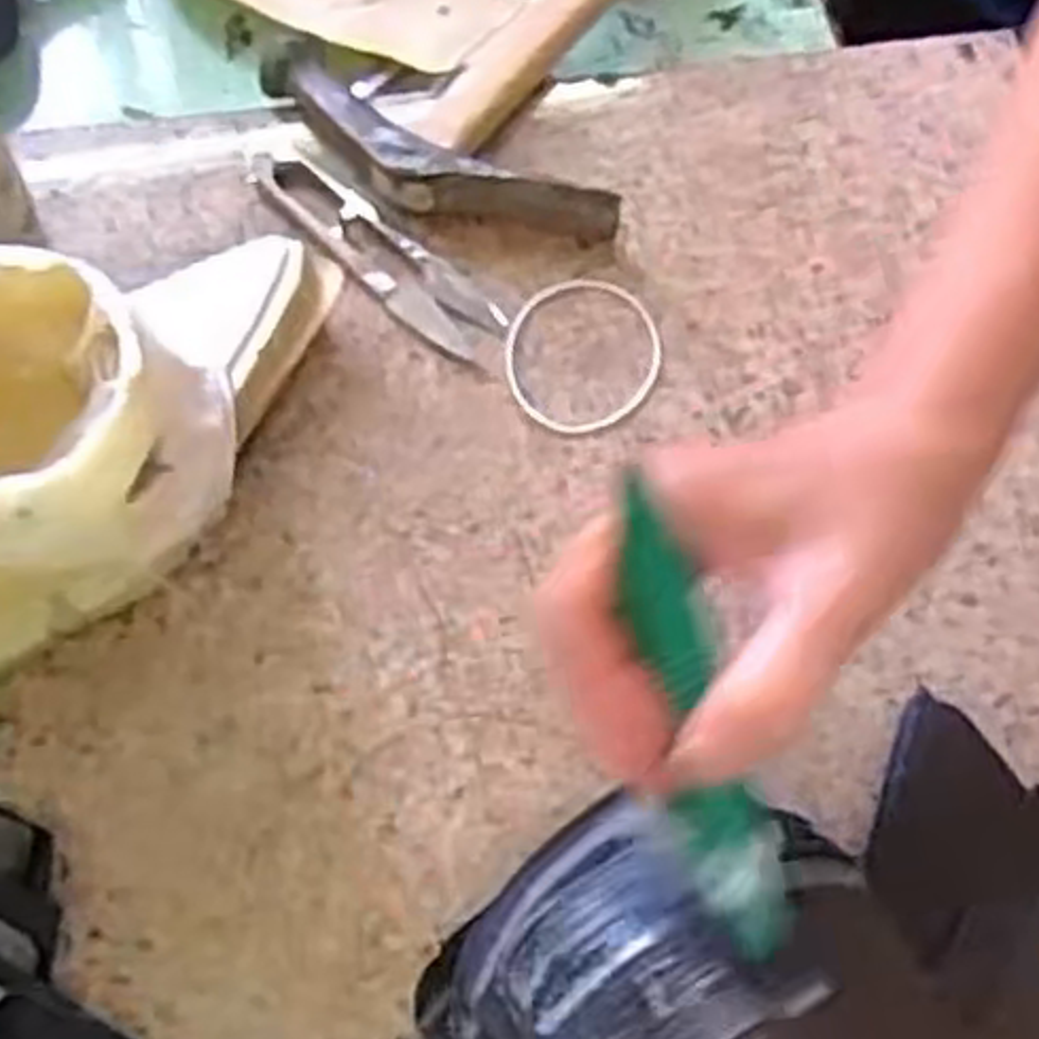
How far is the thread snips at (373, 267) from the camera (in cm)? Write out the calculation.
Edges: (252, 156), (494, 343)
Actual size: about 10.8 cm
Size in the image = sqrt((494 - 252)^2 + (343 - 156)^2) = 306 px
Focal length: about 1430 px
Distance from the camera = focal length * actual size / size in the image = 1430 * 10.8 / 306 = 50.5 cm
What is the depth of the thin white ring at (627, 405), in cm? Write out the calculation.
Edges: (500, 358), (664, 358)
Actual size: about 5.6 cm
Size in the image = 664 - 500 = 164 px
Distance from the camera = focal length * actual size / size in the image = 1430 * 5.6 / 164 = 48.8 cm
